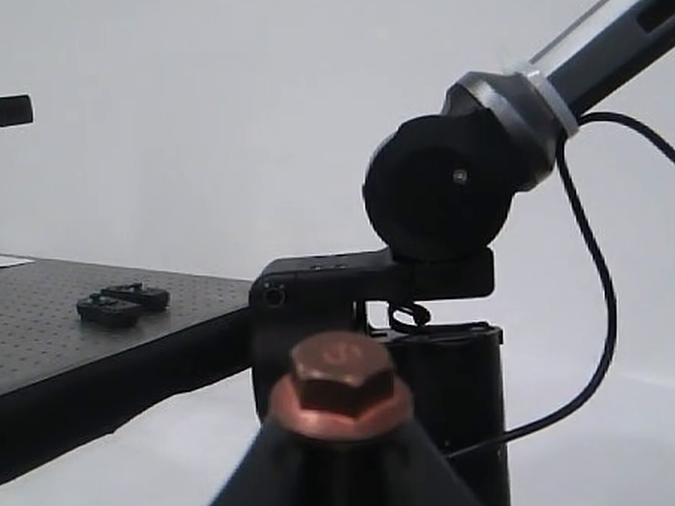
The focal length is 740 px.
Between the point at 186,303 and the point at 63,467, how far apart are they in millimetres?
353

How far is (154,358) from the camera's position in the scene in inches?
32.30

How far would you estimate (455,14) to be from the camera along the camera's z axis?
0.826 meters

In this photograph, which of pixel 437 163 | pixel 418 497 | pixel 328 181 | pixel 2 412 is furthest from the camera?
pixel 328 181

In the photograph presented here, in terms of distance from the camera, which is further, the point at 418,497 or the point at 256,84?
the point at 256,84

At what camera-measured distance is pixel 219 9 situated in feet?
3.235

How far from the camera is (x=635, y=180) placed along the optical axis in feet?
2.511

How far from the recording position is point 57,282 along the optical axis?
113.0 centimetres

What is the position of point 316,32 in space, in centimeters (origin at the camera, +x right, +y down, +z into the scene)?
(-2.6, -27.4, 91.9)

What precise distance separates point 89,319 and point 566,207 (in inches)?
22.39

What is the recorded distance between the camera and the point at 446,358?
32.9cm

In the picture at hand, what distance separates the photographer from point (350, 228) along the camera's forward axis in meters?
0.961

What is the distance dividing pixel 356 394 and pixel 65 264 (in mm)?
1257

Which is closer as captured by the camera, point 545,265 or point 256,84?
point 545,265

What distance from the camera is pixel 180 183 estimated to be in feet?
3.616

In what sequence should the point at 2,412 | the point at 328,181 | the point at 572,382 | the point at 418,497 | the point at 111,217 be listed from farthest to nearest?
1. the point at 111,217
2. the point at 328,181
3. the point at 572,382
4. the point at 2,412
5. the point at 418,497

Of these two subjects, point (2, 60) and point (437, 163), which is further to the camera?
point (2, 60)

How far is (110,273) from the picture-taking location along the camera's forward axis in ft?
3.862

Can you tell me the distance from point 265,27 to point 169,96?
0.650 ft

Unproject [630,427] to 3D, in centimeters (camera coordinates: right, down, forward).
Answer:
(26.2, 15.6, 66.6)

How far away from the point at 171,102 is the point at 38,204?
0.382 metres

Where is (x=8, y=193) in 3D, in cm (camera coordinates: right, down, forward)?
(-58.9, -10.6, 132.6)

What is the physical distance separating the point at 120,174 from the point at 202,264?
0.201 m
